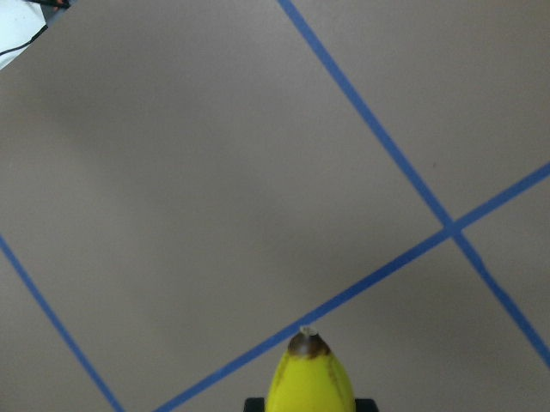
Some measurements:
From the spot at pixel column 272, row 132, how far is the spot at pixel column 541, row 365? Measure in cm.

approx. 31.5 centimetres

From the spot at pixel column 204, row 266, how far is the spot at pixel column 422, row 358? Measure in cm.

approx. 22.0 centimetres

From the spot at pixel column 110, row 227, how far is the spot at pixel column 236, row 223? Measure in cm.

approx. 13.4 centimetres

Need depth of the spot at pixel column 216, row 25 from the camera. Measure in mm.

approx. 375 millimetres

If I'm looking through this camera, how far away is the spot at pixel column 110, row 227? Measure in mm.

approx. 406 millimetres

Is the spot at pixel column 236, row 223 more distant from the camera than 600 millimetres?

no

